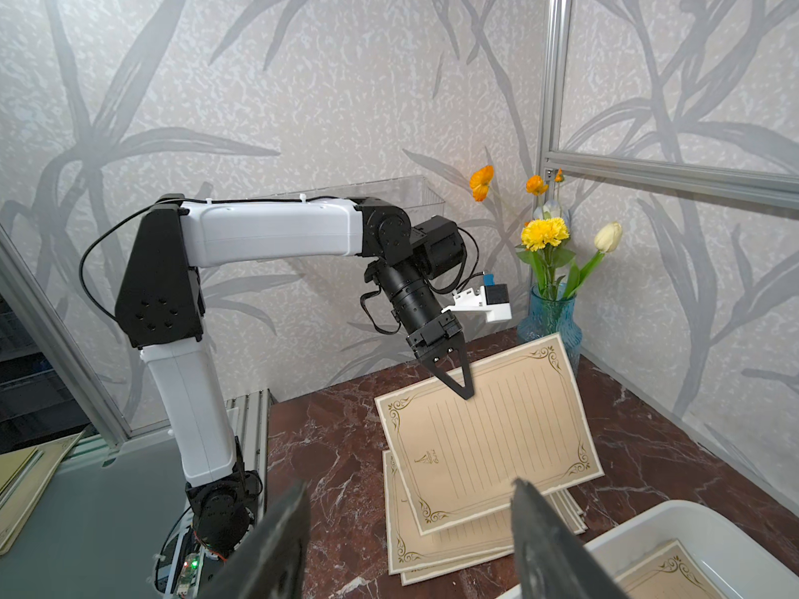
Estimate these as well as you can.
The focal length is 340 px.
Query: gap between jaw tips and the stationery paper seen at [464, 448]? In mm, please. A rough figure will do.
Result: 373 mm
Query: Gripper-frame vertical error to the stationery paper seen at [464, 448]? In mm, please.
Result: 267 mm down
